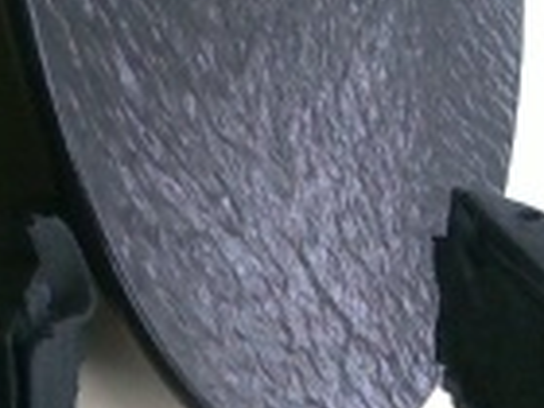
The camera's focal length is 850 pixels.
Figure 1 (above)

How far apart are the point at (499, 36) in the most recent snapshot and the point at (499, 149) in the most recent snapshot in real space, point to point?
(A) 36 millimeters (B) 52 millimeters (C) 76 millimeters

(A) 36 millimeters

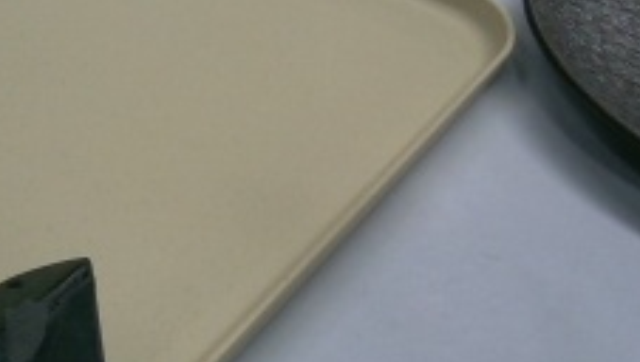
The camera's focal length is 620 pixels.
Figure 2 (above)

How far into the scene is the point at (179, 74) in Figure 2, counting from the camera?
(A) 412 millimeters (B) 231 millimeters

(B) 231 millimeters

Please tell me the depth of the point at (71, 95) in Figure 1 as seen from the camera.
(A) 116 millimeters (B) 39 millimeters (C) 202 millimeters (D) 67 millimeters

(A) 116 millimeters

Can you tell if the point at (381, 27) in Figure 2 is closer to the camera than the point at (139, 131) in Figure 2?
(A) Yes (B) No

(B) No

